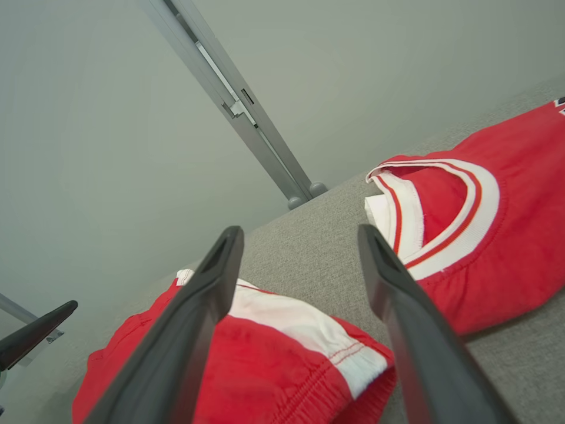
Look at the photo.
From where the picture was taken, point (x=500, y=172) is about 177 mm away.
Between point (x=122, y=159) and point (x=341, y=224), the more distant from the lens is point (x=122, y=159).
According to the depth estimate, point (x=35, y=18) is 474 mm from the camera.
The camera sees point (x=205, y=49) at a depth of 502 mm.
